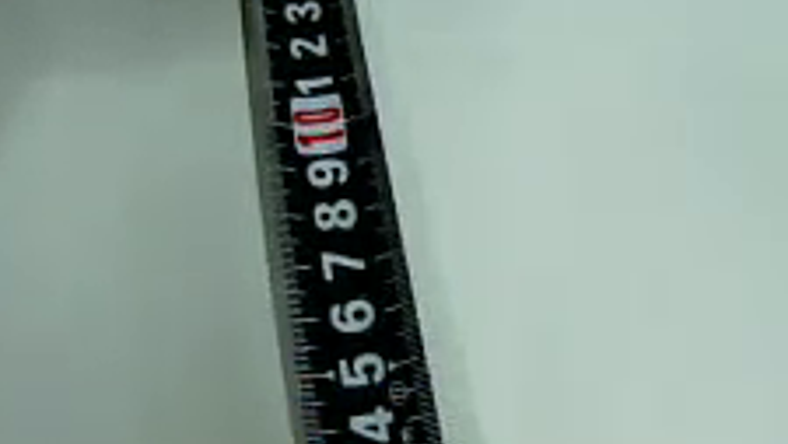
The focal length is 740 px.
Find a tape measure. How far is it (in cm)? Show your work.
Location: (362, 403)
Edge pixels: (278, 284), (403, 263)
Span in pixels = √((403 − 278)² + (284 − 263)²) = 127 px
True span ≈ 2.1 cm
Distance = focal length × true span / span in pixels = 740 × 2.1 / 127 = 12.2 cm
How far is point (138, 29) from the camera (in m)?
0.175
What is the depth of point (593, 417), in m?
0.135
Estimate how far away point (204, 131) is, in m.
0.163
